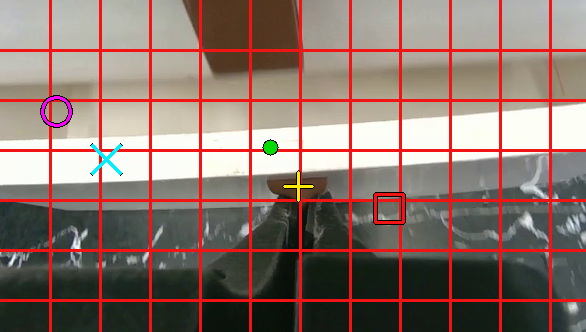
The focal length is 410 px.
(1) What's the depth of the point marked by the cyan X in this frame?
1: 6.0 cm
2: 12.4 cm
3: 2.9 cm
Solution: 2
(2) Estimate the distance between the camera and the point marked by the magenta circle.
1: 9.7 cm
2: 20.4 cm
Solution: 2
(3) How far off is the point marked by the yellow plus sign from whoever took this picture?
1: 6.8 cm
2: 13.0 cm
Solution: 2
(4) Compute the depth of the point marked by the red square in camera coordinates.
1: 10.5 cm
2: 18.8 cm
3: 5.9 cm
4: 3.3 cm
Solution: 2
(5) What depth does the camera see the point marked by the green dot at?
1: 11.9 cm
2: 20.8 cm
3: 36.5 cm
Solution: 1
